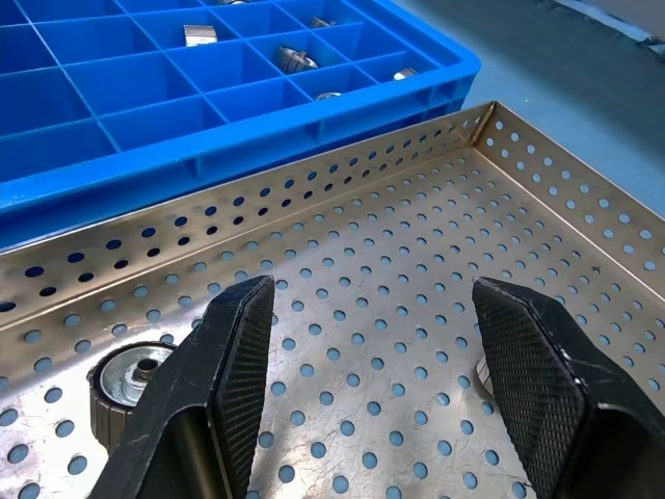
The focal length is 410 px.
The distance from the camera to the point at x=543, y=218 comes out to 27.8 cm.
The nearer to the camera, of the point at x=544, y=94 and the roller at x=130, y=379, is the roller at x=130, y=379.
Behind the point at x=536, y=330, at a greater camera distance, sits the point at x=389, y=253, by 15.8 cm.
